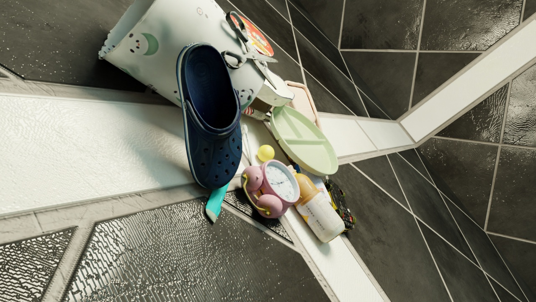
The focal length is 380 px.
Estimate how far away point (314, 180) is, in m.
0.93
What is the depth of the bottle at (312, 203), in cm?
87.2
